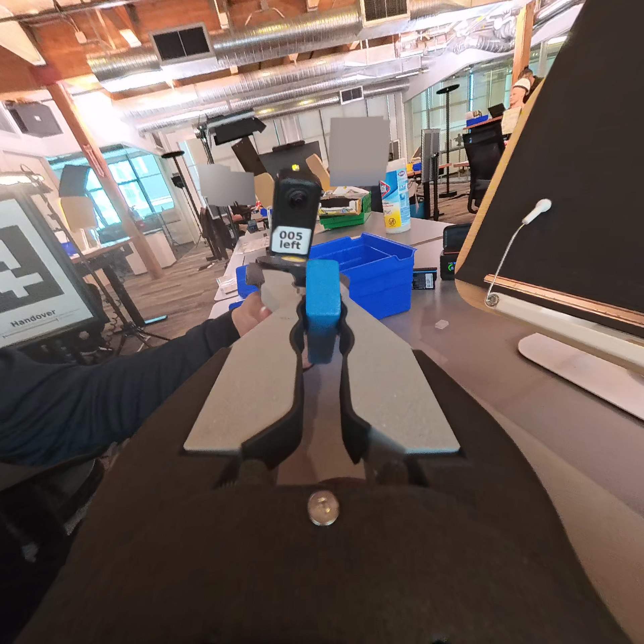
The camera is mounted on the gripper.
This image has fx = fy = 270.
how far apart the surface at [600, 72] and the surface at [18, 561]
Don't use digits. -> Seven hundred twenty-three millimetres.
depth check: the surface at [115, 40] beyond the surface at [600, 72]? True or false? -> True.
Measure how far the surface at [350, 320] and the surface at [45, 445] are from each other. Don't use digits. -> Four hundred seventeen millimetres.
